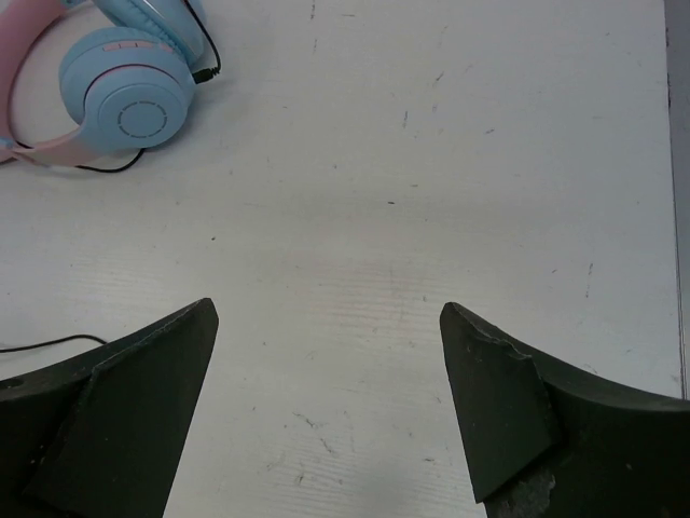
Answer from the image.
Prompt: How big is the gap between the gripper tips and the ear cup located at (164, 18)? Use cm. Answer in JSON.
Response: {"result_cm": 26.9}

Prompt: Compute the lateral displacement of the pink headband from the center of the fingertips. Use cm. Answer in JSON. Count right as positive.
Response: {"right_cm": -27.9}

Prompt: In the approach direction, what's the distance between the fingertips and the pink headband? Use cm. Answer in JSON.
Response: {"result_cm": 31.9}

